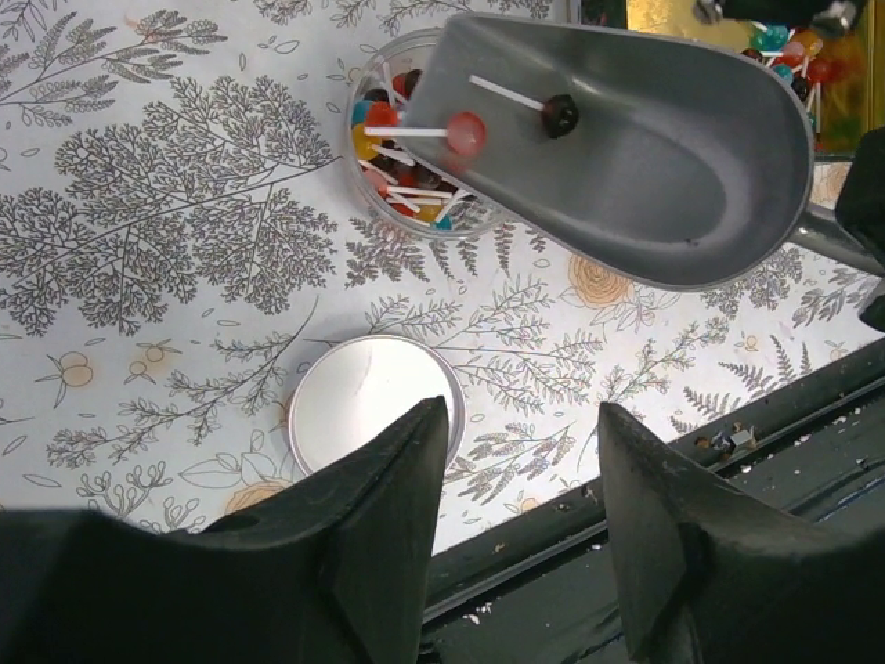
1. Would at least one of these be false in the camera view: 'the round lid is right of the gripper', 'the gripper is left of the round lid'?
yes
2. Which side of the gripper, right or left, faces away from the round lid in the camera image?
right
